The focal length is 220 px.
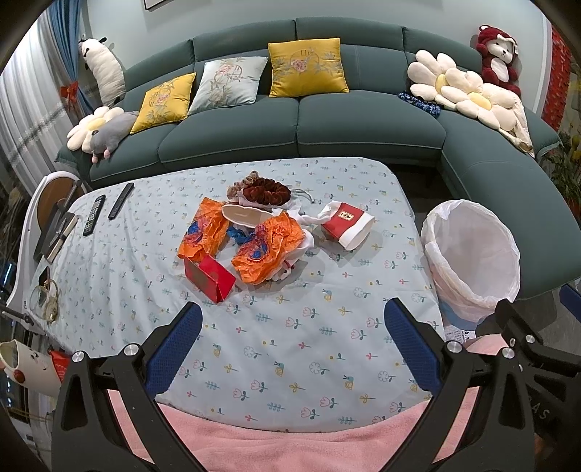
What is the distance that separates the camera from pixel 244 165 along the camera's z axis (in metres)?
0.590

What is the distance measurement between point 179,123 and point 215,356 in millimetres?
1249

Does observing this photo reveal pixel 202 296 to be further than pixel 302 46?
No

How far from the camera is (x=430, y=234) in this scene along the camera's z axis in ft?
1.142

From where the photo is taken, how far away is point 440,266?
1.011 ft

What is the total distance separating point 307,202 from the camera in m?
0.471

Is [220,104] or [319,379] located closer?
[319,379]

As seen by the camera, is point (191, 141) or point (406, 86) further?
point (406, 86)

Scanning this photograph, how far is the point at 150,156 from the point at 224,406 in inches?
46.29

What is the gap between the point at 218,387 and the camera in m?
0.258

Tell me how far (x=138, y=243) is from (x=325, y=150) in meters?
0.793

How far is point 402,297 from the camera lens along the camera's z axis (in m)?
0.317

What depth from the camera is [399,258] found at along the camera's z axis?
1.189 ft

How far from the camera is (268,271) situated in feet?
1.118

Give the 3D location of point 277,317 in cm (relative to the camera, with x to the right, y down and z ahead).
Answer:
(-2.1, 12.4, 32.4)

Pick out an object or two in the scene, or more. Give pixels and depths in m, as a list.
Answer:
- red-and-white paper cup (347,222): 0.384 m
- red folded carton (209,278): 0.325 m
- table (363,291): 0.335 m

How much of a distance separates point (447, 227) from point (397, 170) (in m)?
0.883

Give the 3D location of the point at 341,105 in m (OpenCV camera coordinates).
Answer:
(0.235, -0.613, 0.906)
